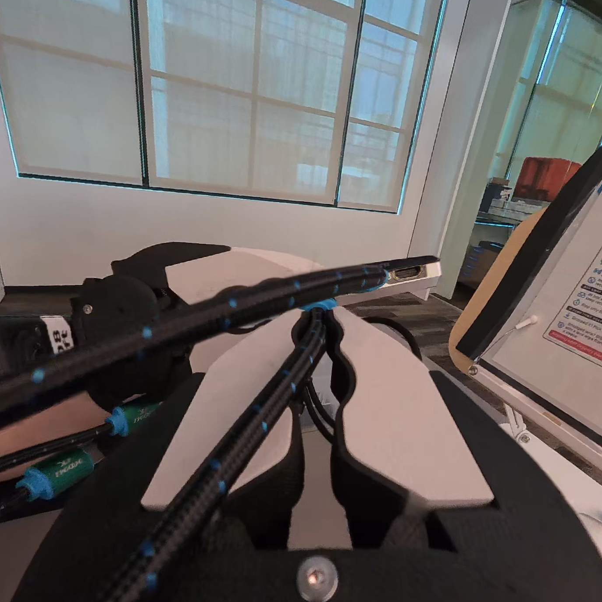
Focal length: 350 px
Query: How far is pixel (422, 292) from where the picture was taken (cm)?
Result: Roughly 358.9 cm.
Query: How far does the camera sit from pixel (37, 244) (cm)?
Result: 250.0 cm or so.
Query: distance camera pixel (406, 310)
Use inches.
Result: It's about 126.8 in away.
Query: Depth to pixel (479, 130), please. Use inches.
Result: Maybe 127.0 in.
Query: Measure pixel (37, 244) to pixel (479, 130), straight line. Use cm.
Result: Around 360.1 cm.
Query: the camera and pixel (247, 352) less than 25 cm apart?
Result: Yes
